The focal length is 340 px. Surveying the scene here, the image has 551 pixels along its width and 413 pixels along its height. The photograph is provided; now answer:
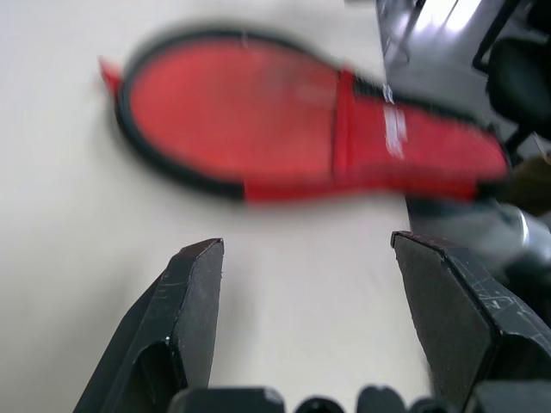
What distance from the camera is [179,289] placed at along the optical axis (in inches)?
2.75

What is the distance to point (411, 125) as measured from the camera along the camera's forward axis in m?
0.241

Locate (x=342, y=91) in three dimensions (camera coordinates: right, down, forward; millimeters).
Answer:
(51, -89, 257)

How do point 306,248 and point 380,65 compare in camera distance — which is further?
point 380,65

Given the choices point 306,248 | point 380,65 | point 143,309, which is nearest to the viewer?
point 143,309

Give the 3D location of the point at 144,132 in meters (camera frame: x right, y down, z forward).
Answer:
(-0.078, -0.046, 0.201)

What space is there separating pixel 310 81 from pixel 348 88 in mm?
30

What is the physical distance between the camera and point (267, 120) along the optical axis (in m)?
0.234

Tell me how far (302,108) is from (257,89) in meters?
0.036

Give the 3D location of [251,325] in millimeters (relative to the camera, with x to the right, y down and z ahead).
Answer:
(-11, 56, 163)

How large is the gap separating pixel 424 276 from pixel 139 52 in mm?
258

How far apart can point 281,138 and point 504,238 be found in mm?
274

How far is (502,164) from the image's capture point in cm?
23.0

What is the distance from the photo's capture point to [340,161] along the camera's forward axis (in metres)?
0.219

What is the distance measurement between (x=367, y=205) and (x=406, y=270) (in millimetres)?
127

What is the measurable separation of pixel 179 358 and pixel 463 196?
0.723 ft

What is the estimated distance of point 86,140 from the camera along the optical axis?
0.662ft

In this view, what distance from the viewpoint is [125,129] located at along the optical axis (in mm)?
200

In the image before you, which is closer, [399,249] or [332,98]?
[399,249]

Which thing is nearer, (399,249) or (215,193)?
(399,249)

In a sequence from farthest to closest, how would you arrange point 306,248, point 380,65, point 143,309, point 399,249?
point 380,65, point 306,248, point 399,249, point 143,309

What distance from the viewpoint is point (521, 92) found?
91.5cm

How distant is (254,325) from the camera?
0.537 feet
